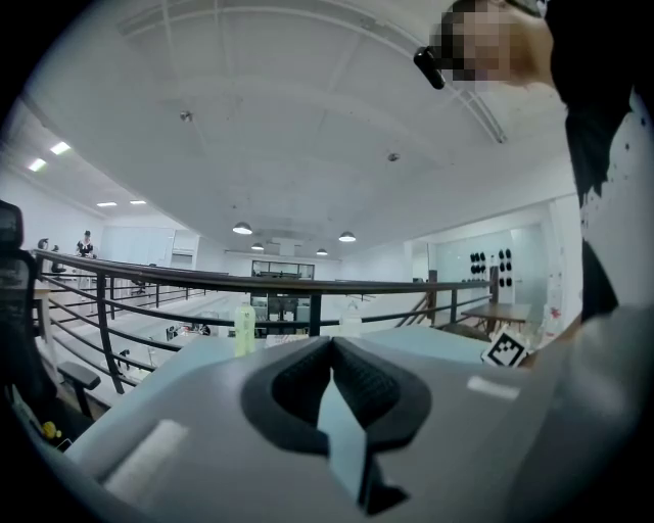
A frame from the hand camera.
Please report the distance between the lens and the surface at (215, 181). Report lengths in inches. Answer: 127.0 in
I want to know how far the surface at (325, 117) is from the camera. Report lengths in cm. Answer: 211.2 cm
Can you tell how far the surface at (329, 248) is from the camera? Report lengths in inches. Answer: 293.9 in
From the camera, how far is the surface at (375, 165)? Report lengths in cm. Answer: 324.8 cm
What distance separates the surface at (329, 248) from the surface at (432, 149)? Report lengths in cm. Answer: 572.9 cm
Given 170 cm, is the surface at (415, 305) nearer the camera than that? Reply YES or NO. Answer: NO
